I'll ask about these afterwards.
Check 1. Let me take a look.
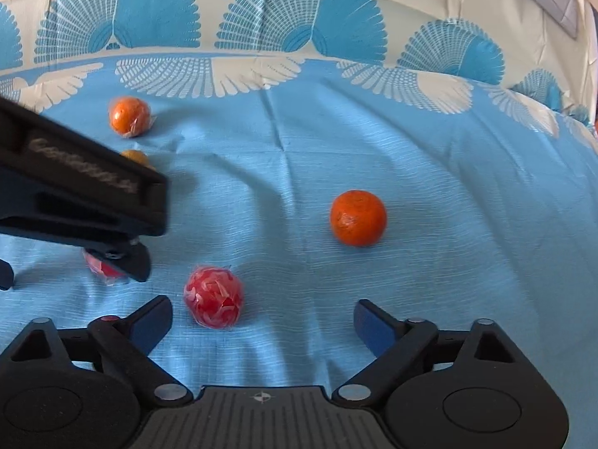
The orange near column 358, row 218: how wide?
1.4 inches
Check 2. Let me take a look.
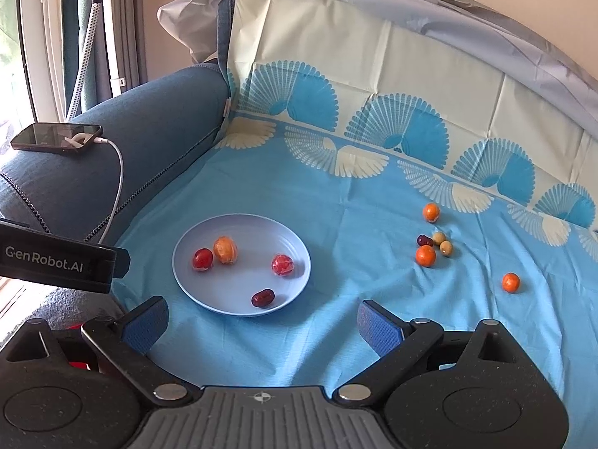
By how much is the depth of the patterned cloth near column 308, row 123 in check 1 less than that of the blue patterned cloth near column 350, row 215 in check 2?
11.3 inches
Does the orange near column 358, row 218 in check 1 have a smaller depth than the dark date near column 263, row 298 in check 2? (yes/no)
Yes
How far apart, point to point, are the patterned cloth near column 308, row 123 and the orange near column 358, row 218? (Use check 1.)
5.7 inches
